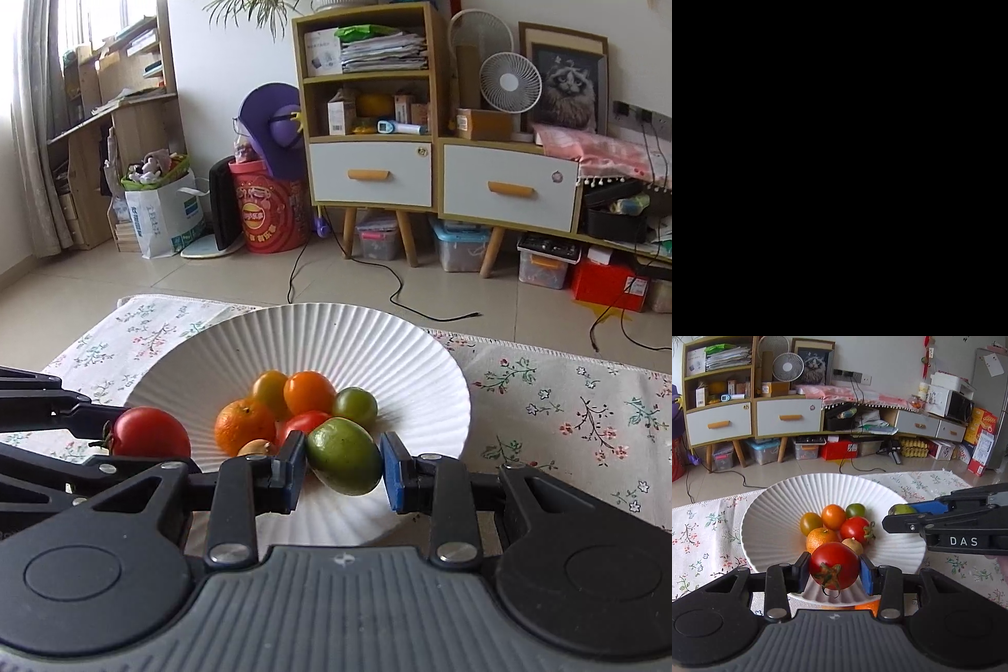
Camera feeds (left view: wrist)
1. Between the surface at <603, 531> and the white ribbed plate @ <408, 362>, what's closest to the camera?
the surface at <603, 531>
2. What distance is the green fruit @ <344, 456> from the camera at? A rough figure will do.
roughly 13 centimetres
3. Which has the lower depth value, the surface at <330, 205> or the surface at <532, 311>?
the surface at <532, 311>
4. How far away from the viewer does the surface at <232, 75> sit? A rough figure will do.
roughly 121 centimetres
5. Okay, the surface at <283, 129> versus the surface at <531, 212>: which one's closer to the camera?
the surface at <531, 212>
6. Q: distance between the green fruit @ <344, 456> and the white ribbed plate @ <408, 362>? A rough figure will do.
roughly 12 centimetres
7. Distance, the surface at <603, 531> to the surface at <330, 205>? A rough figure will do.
roughly 114 centimetres
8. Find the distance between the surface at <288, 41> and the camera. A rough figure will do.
roughly 103 centimetres
